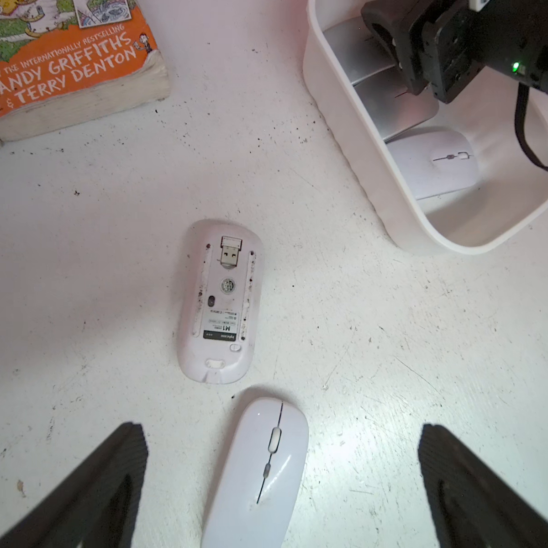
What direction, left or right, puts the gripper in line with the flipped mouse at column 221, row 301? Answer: Going by the photo, left.
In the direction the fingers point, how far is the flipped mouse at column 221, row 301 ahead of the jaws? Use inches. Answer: 5.1 inches.
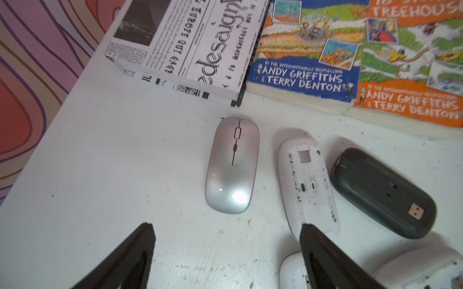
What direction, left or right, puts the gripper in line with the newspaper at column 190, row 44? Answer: Going by the photo, left.
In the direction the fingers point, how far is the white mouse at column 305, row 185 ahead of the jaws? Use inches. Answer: 3.2 inches.
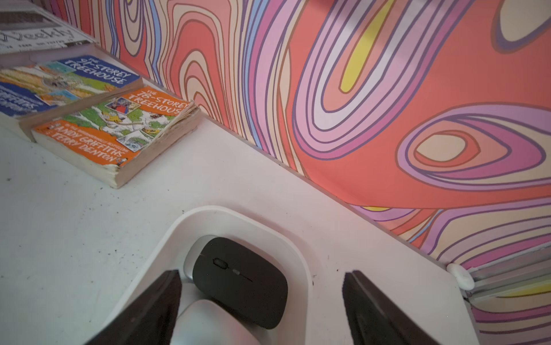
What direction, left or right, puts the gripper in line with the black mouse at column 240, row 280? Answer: Going by the photo, left.
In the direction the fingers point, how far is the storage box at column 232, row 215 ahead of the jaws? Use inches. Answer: 5.0 inches.
